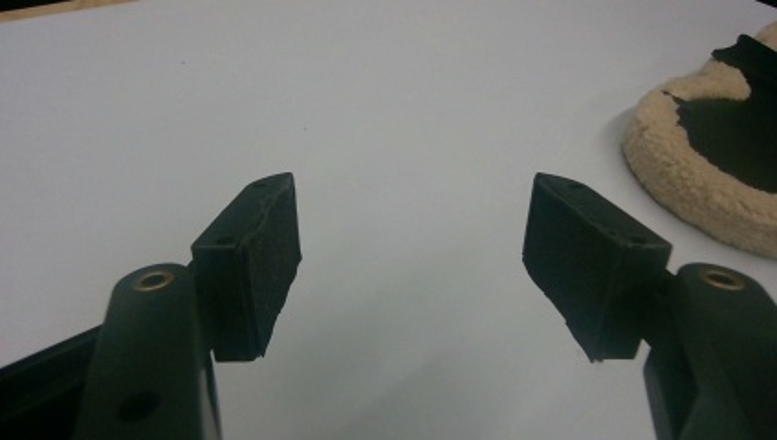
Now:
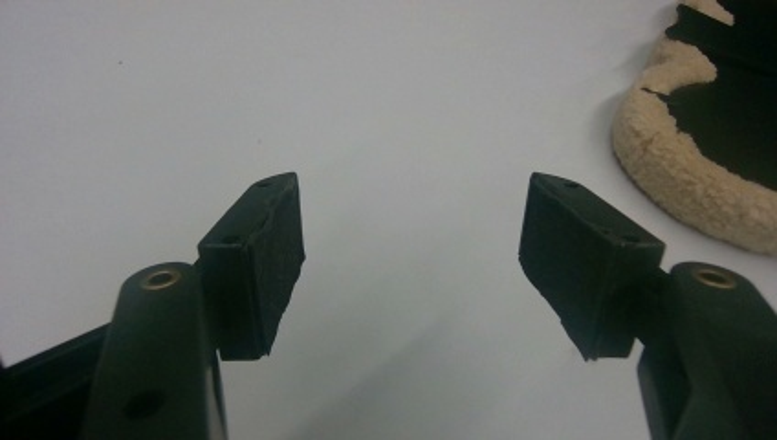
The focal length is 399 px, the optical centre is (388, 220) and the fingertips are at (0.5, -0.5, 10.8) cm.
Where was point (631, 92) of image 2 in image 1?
[648, 95]
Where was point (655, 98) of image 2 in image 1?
[669, 99]
